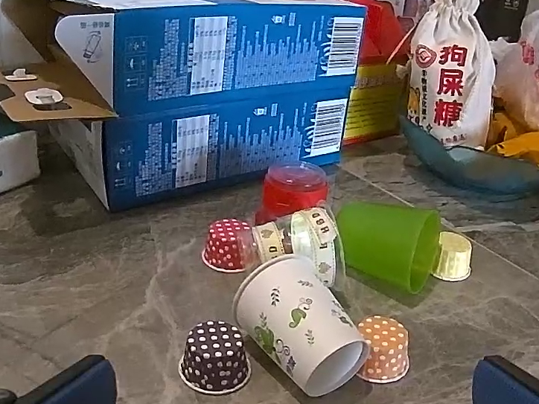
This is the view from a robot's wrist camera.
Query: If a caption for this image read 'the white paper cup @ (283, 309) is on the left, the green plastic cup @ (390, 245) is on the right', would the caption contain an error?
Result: No.
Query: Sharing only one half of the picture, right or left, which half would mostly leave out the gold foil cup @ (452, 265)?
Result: Left.
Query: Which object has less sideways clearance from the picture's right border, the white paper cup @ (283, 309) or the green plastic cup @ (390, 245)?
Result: The green plastic cup.
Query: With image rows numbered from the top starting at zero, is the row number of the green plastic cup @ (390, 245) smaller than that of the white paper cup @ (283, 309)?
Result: Yes.
